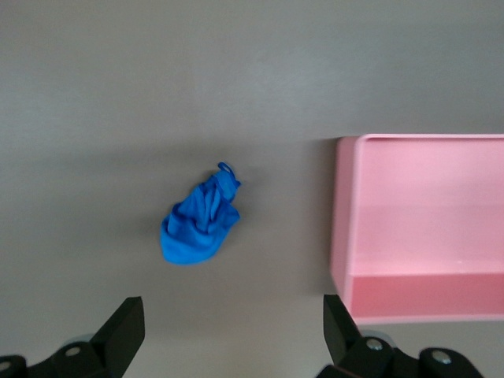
forward gap from the gripper tips along the gripper's axis to the fabric at (198, 224): 253 millimeters.
the box at (417, 248) distance along gripper axis: 293 millimeters.
